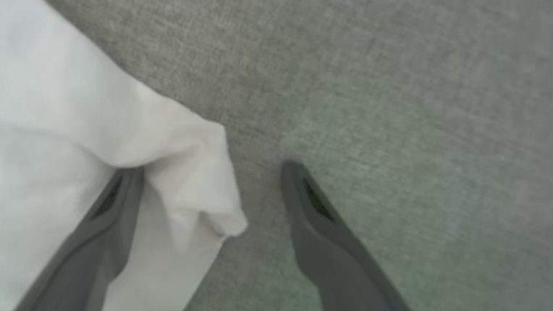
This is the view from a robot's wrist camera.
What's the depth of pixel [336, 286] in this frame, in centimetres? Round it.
8cm
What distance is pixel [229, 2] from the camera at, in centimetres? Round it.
11cm
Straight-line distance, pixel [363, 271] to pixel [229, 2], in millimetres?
83mm
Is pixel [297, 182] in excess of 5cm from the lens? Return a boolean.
true
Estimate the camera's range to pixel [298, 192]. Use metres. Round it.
0.09m
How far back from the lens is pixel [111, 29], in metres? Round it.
0.10m
